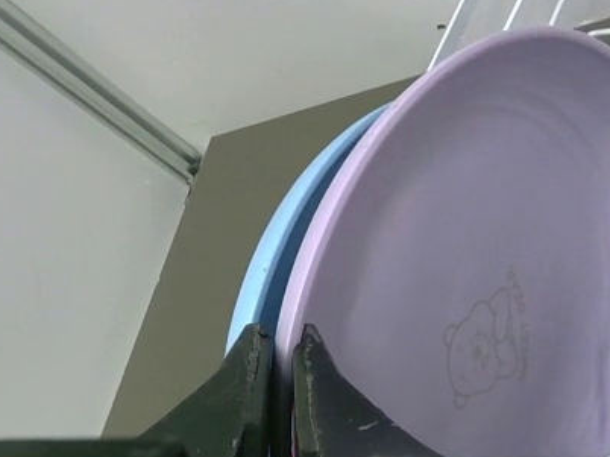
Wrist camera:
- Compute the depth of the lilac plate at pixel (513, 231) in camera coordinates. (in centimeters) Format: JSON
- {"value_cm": 19}
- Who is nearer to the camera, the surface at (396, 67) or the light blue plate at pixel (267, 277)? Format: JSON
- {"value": "light blue plate at pixel (267, 277)"}
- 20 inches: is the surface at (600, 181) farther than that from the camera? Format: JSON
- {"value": false}
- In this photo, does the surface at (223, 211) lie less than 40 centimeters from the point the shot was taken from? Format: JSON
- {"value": false}
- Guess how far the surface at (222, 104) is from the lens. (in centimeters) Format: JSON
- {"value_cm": 60}
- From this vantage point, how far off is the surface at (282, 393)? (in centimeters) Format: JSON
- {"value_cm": 10}
